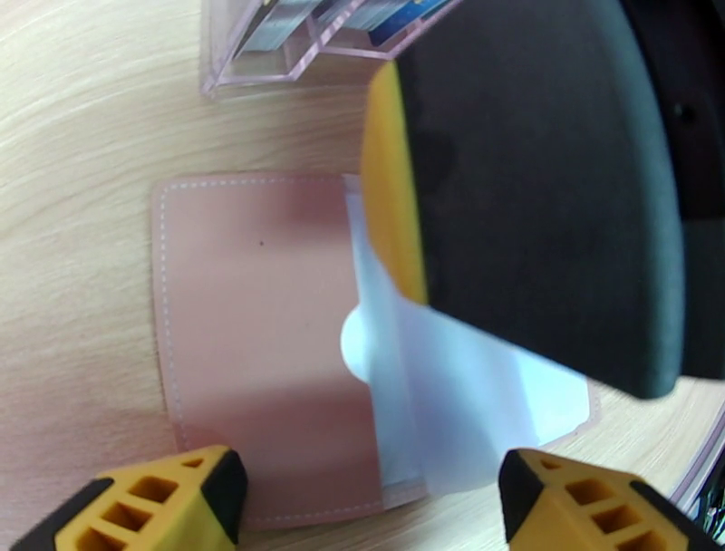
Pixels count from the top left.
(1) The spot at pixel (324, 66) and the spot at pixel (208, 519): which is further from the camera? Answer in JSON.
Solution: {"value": "spot at pixel (324, 66)"}
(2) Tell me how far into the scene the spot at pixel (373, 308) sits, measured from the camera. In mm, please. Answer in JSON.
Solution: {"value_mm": 116}
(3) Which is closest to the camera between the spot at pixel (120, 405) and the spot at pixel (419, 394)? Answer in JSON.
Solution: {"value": "spot at pixel (120, 405)"}
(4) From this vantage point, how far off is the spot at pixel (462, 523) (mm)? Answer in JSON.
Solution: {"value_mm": 112}
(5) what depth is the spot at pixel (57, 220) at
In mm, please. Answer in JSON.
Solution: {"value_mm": 91}
